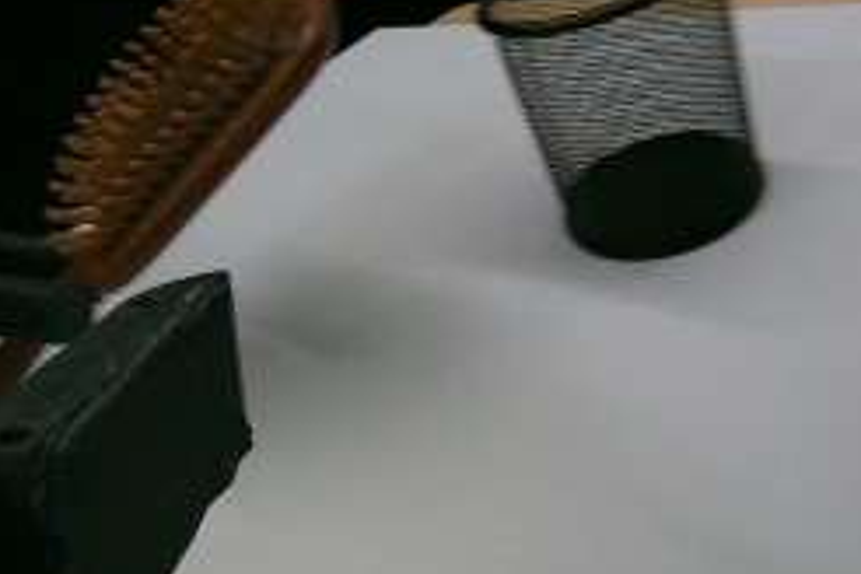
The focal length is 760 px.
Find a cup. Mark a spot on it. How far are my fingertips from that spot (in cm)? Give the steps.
Where the fingertips would meet: at (564, 298), depth ≈ 11.2 cm
Cup: at (607, 19), depth ≈ 23.0 cm
Ahead = object depth - fingertip depth = 23.0 - 11.2 = 11.8 cm
Right of the fingertips ≈ 2.2 cm
Down from the fingertips ≈ -7.8 cm
Distance = √(ahead² + right² + down²) = √(11.8² + 2.2² + (-7.8)²) = 14.3 cm
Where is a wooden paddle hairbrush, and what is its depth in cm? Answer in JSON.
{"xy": [232, 50], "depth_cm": 26.2}
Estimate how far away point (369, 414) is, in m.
0.266
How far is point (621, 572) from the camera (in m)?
0.187
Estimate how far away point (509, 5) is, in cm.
28.2
